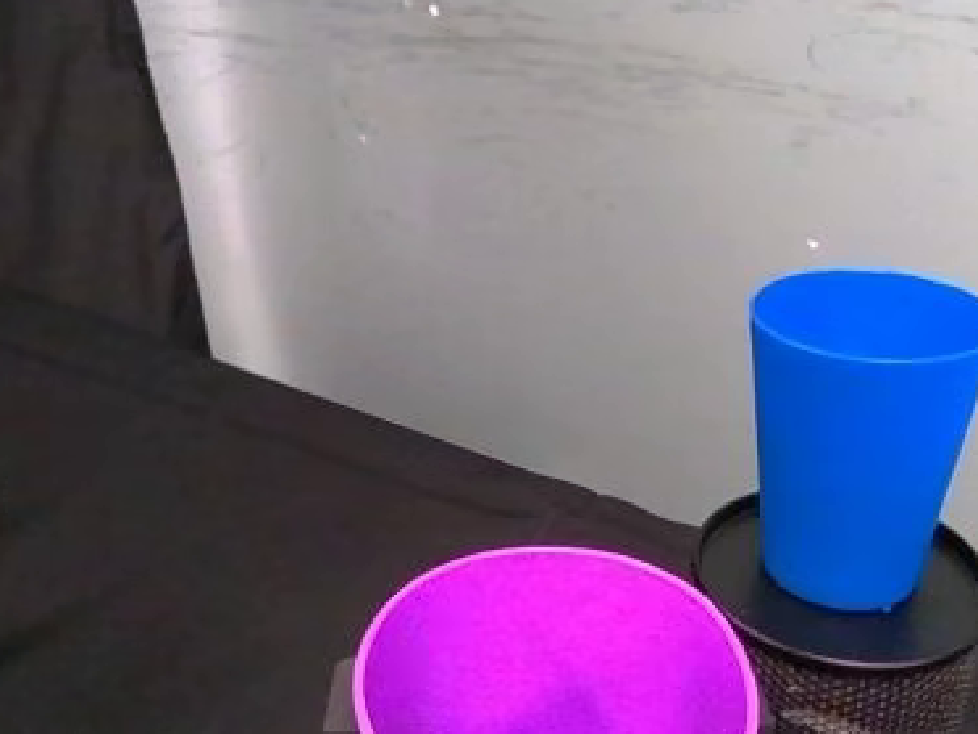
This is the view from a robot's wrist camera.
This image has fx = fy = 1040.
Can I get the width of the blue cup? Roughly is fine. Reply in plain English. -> The span of the blue cup from edge to edge is 5 cm.
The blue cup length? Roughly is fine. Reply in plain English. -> The span of the blue cup along its longest direction is 9 cm.
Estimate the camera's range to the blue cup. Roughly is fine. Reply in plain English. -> Along the camera's viewing axis, the blue cup is 26 cm out.
